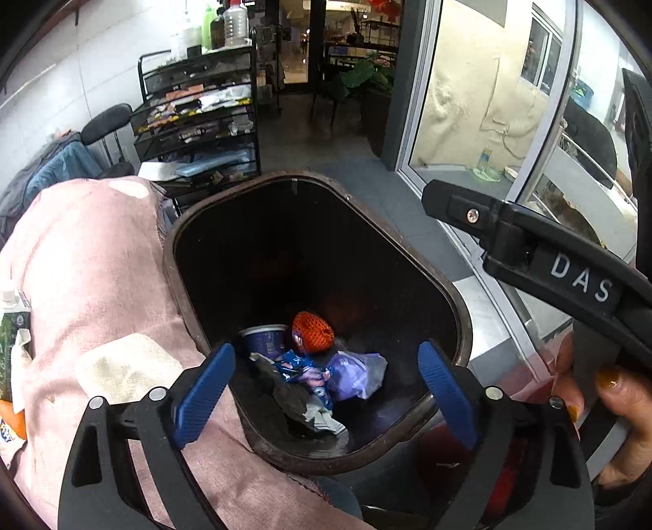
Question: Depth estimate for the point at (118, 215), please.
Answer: 19.3 cm

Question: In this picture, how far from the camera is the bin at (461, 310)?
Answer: 19.4 cm

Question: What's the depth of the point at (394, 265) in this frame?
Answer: 25.2 cm

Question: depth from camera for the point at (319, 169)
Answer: 155.2 cm

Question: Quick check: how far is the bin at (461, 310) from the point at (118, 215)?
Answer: 35.3 cm

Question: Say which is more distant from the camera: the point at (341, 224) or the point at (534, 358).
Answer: the point at (534, 358)

